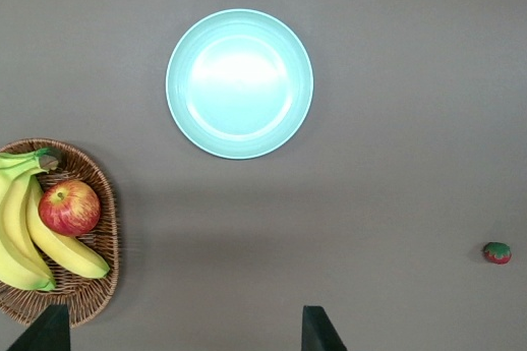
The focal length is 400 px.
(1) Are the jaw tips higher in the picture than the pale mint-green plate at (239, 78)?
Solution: No.
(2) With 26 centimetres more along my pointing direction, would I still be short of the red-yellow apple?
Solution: Yes.
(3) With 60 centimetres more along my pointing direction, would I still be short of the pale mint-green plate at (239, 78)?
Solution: No.
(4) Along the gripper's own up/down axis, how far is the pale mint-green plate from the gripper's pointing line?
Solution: Looks like 14.7 centimetres up.
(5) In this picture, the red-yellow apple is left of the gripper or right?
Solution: For the red-yellow apple, it's left.
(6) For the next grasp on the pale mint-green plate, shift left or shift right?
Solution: Right.
